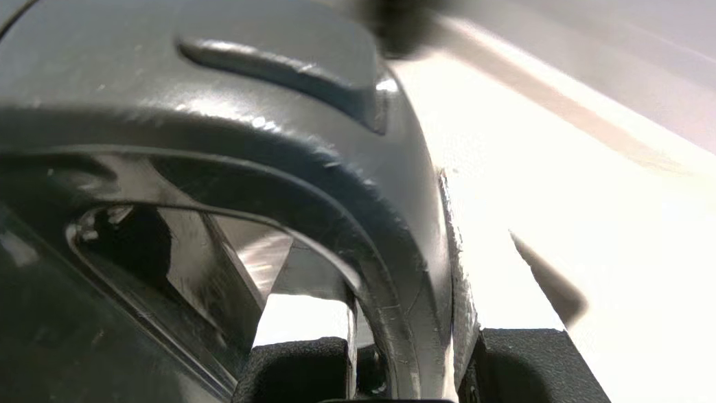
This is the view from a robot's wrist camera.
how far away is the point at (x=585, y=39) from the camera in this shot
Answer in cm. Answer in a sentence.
The camera sees the point at (x=585, y=39) at a depth of 41.3 cm.
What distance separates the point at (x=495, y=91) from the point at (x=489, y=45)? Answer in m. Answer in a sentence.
A string stretched from the point at (x=495, y=91) to the point at (x=489, y=45) would measure 0.052 m.
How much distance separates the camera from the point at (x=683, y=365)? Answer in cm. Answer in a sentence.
From the viewpoint of this photo, the point at (x=683, y=365) is 35.2 cm away.
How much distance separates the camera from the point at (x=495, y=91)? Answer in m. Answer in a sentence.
From the viewpoint of this photo, the point at (x=495, y=91) is 0.521 m away.
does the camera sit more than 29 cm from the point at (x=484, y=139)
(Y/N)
Y
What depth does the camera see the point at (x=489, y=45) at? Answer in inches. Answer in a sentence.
The distance between the lens and the point at (x=489, y=45) is 19.7 in.
